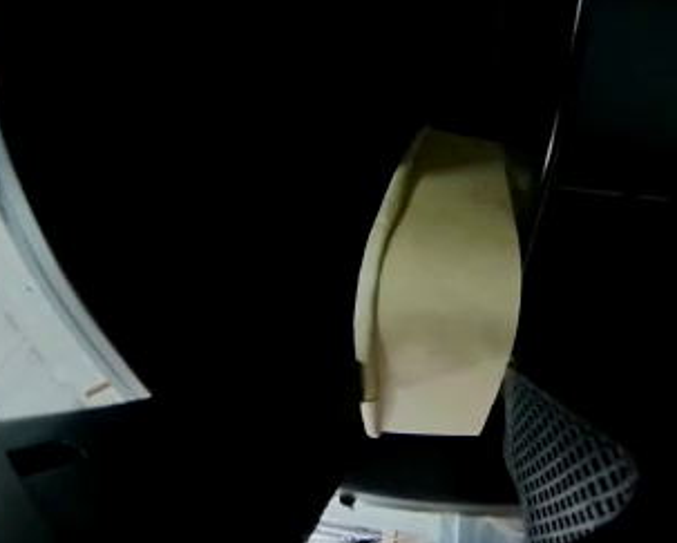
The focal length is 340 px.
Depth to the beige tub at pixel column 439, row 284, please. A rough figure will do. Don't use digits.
eight centimetres

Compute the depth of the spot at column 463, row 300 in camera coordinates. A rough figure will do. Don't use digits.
eight centimetres

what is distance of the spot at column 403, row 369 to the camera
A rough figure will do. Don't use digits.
nine centimetres

